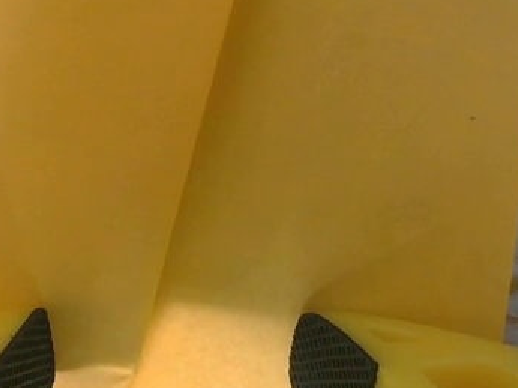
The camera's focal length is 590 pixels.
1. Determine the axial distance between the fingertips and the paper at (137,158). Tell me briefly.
Looks like 0.005 metres.
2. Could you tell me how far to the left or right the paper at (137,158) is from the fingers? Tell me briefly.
Close to 0.007 metres left.
